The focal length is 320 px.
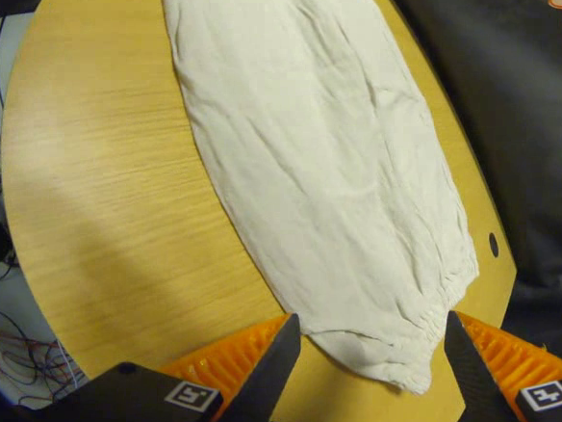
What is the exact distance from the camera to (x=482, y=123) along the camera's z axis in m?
0.550

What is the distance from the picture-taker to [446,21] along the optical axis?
1.637ft

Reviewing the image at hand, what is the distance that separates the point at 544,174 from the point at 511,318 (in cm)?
48.6

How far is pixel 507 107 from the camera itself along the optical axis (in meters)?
0.484

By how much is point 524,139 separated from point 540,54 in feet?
0.720

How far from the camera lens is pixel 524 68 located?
41.3 cm

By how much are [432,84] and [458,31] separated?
0.552 ft

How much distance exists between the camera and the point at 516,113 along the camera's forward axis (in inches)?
18.60

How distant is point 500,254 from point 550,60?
50.8 cm

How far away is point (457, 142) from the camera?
0.545 m

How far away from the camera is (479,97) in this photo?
20.79 inches

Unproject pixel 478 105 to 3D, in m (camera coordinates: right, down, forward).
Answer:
(0.425, -0.267, 0.538)

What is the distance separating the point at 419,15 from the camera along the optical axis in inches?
21.62

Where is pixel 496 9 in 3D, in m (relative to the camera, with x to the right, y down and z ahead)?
(0.413, -0.490, 0.393)

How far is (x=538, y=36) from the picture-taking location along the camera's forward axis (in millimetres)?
354

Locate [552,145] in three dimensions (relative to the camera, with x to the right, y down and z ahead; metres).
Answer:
(0.543, -0.149, 0.431)
